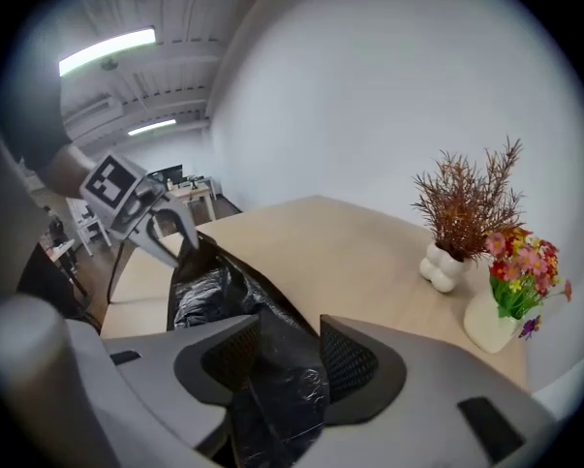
Which one is less deep in the scene, point [293, 181] or point [219, 203]?
point [293, 181]

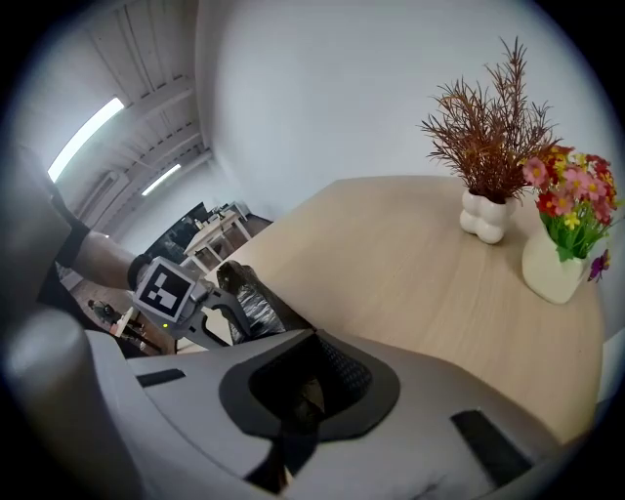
Which one is less deep in the scene, point [351, 151] or point [434, 173]?
point [434, 173]

